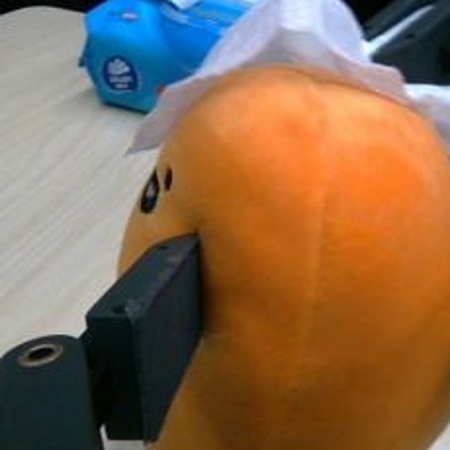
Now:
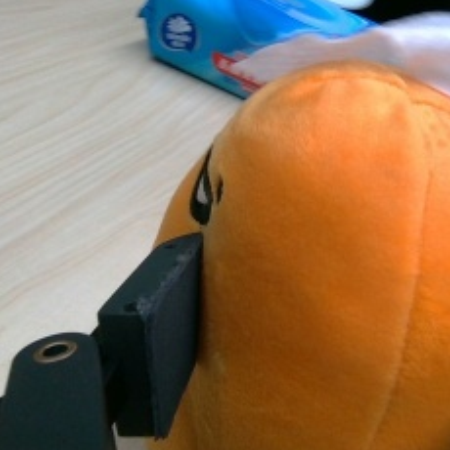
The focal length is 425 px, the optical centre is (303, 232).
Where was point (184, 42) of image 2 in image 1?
[127, 82]
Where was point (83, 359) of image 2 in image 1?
on the gripper
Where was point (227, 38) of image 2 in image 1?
[166, 71]
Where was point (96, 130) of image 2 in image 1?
[50, 191]
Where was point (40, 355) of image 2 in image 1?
on the gripper
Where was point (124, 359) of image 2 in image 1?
on the gripper
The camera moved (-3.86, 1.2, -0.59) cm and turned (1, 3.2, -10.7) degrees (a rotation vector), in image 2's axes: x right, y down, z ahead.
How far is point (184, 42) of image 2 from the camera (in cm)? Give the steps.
In image 1: (127, 82)
Lens distortion: small
Corrected for the turn = (127, 82) rotated by (-1, -3.2, 10.7) degrees = (131, 54)
Disparity in x = 131 − 184 = -53 px
Pixels from centre = 131 − 303 = -172 px
Depth = (focal length × move right − pixels from centre × move ahead) ÷ disparity = (425 × (-3.86) − (-172) × (-0.59)) ÷ (-53) = (-1640.5 − 101.48) ÷ (-53) = -1741.98 ÷ (-53) = 32.9 cm
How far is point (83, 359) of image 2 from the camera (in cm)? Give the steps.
In image 1: it moves with the camera, so can't triangulate
Depth by eye ≈ 6.0 cm
